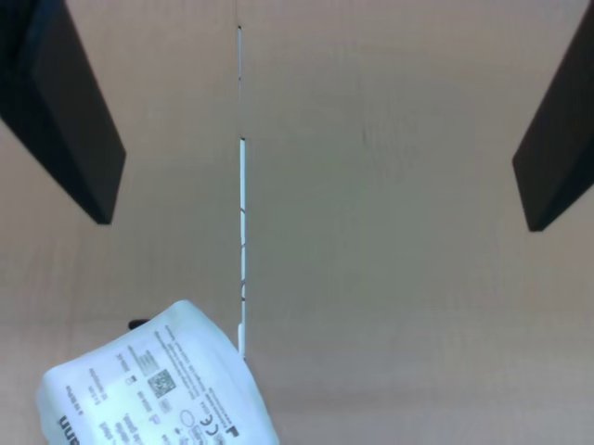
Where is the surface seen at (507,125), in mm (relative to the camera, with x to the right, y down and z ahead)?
(131, -60, 363)

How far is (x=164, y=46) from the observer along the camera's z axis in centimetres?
33.5

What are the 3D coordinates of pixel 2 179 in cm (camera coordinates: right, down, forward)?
(-14.3, -2.0, 27.9)

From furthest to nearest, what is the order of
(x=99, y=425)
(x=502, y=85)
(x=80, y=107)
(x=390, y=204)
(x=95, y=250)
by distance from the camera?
(x=502, y=85)
(x=390, y=204)
(x=95, y=250)
(x=99, y=425)
(x=80, y=107)

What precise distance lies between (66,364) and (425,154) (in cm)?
22.3

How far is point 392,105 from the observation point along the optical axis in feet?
1.152

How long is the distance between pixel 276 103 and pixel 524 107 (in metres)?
0.164

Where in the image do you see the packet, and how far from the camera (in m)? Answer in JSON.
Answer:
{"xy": [158, 388], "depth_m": 0.223}

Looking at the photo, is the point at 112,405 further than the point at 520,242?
No

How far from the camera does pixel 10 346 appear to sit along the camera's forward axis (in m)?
0.246

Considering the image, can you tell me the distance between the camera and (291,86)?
0.341 meters

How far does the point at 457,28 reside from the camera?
0.393 m

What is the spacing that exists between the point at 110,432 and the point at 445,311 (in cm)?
16.9

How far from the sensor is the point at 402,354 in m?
0.281

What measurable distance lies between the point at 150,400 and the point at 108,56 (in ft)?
0.649

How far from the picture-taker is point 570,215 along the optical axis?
341mm

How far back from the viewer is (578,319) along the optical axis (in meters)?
0.310

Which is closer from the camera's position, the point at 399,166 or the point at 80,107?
the point at 80,107
